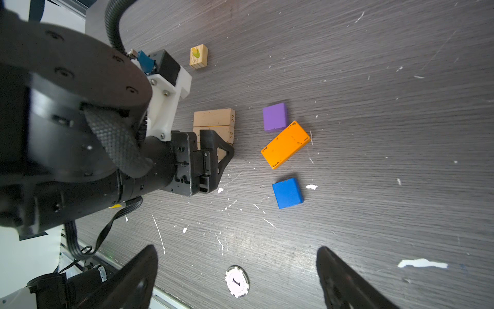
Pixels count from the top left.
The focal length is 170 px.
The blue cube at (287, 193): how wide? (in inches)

About 1.2 inches

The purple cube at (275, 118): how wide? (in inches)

About 1.2 inches

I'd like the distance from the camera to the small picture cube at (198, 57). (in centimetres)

About 30.2 centimetres

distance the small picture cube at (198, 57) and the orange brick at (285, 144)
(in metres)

About 0.213 metres

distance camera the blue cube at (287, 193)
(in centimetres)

About 21.2 centimetres

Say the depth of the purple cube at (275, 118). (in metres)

About 0.226 metres

